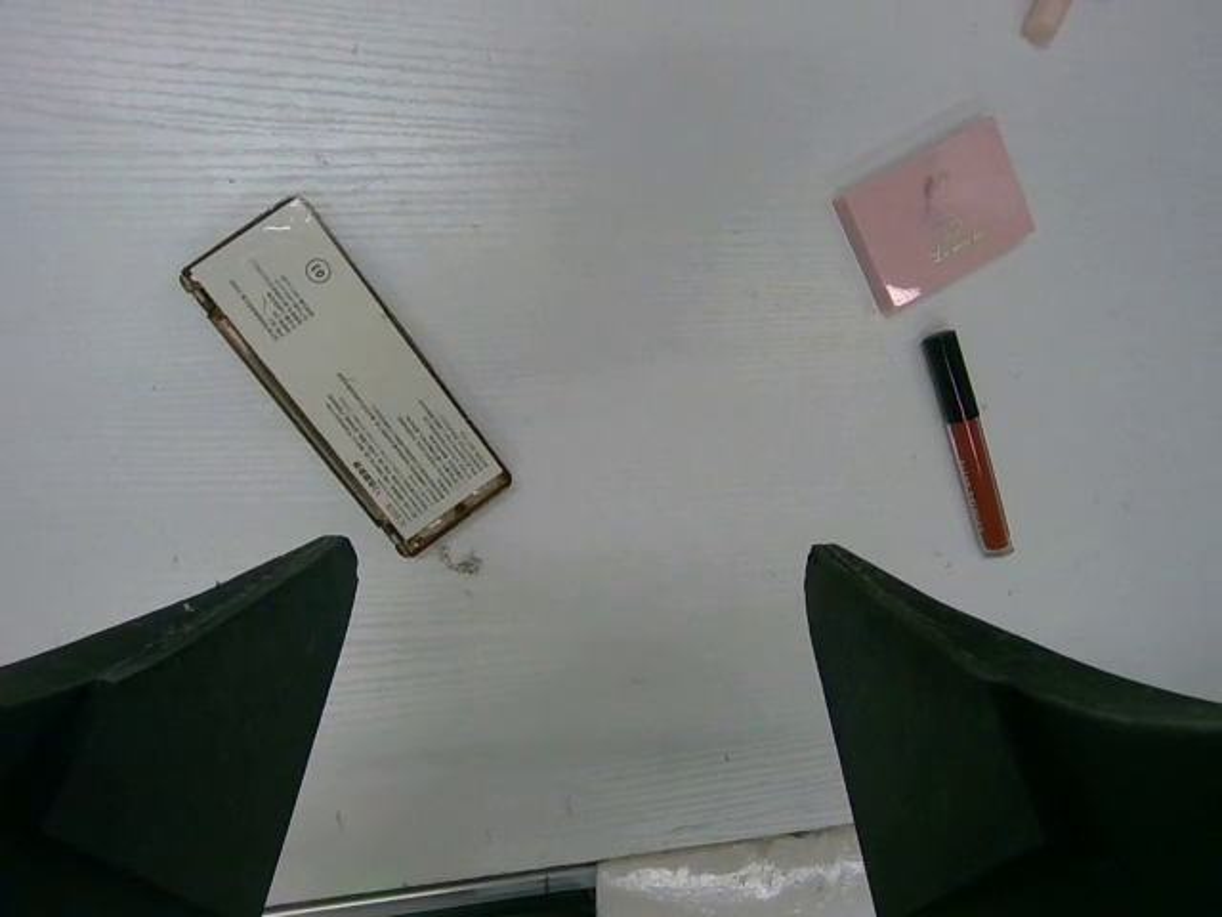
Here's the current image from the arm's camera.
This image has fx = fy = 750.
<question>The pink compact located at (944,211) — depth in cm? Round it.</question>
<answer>Roughly 30 centimetres.</answer>
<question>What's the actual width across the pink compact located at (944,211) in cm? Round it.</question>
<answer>Roughly 5 centimetres.</answer>
